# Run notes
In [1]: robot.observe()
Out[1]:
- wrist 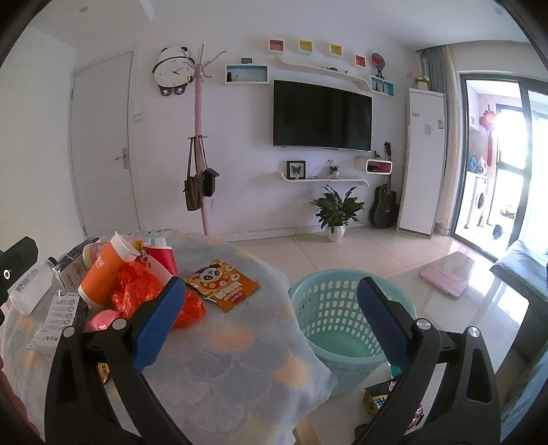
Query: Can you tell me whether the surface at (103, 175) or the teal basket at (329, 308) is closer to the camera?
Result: teal basket at (329, 308)
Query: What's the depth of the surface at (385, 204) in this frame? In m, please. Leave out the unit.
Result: 2.26
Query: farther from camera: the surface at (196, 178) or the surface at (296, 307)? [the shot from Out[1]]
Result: surface at (196, 178)
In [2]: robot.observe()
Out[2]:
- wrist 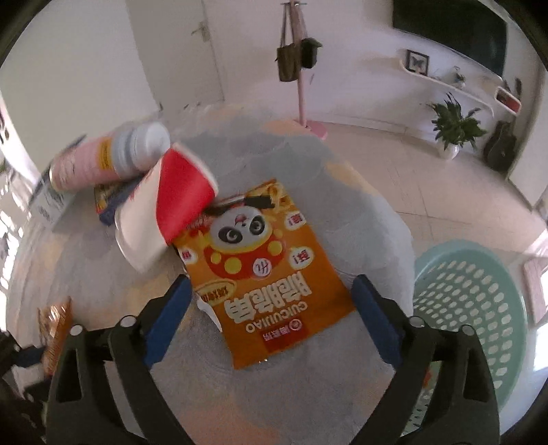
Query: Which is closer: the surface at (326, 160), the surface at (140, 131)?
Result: surface at (140, 131)
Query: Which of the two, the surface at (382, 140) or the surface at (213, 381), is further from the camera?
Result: surface at (382, 140)
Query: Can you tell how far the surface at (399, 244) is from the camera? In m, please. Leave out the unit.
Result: 0.14
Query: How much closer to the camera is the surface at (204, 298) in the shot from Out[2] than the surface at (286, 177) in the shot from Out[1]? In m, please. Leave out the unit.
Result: 1.85
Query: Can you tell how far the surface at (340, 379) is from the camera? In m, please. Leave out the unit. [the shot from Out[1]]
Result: 0.29
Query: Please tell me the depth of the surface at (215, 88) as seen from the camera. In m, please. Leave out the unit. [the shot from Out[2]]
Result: 1.56
